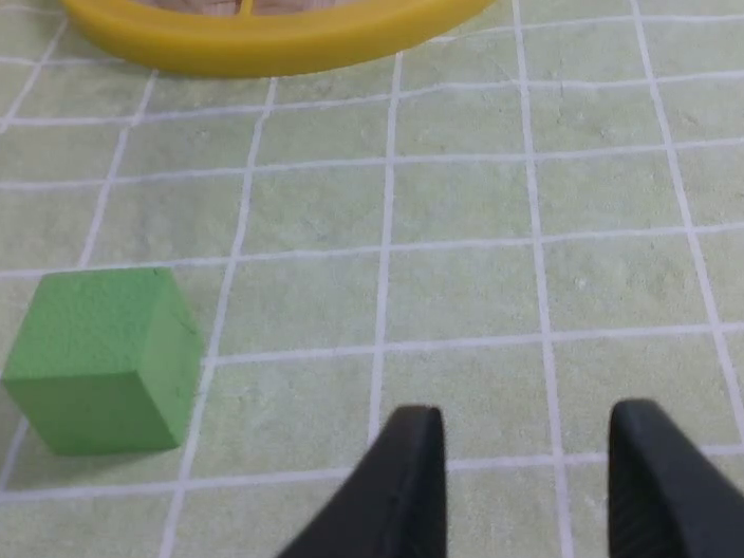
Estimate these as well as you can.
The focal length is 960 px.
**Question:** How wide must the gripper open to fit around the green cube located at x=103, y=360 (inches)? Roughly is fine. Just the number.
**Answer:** 2

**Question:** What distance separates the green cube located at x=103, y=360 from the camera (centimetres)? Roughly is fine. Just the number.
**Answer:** 24

